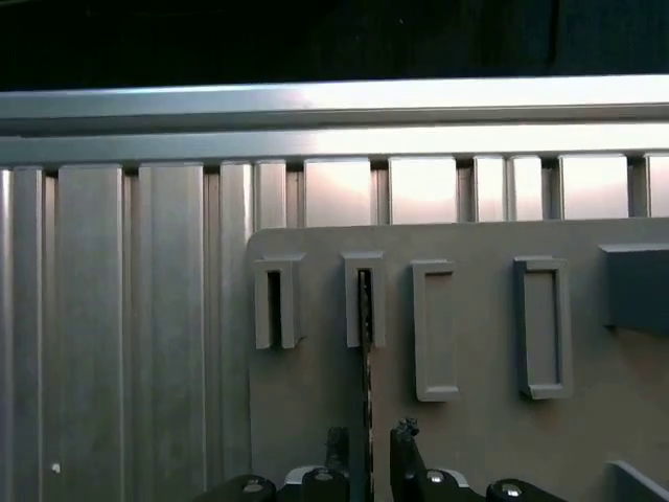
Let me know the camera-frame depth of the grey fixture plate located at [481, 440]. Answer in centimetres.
approx. 18.6 cm
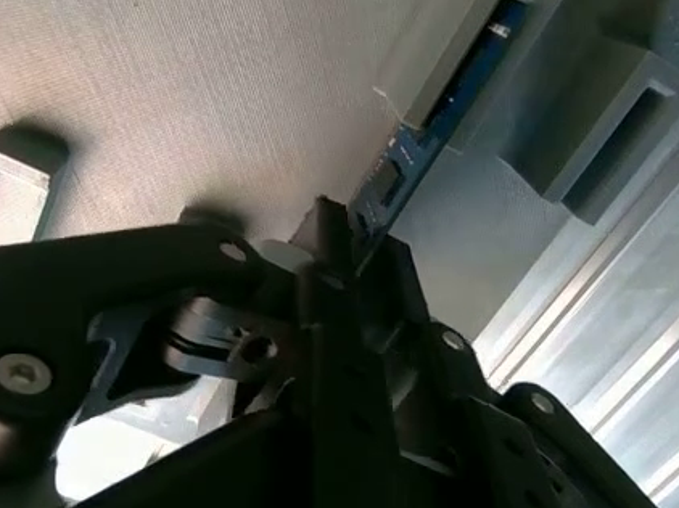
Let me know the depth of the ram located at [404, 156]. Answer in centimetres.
approx. 14.2 cm
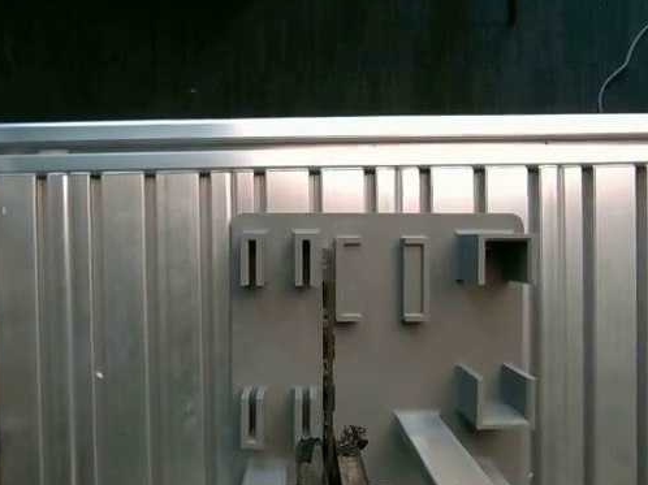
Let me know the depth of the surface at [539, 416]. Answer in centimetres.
approx. 38.2 cm
